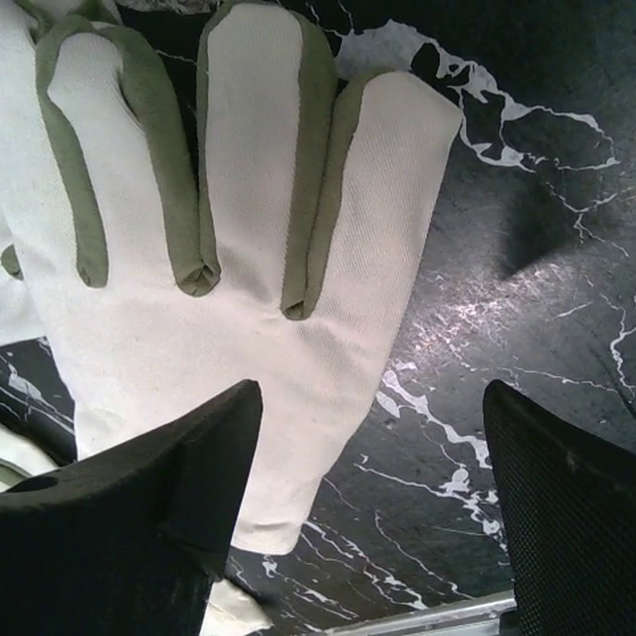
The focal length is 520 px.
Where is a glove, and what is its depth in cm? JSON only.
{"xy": [175, 290], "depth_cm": 17.1}
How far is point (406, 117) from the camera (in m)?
0.125
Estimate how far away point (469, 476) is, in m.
0.226
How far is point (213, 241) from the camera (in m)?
0.154
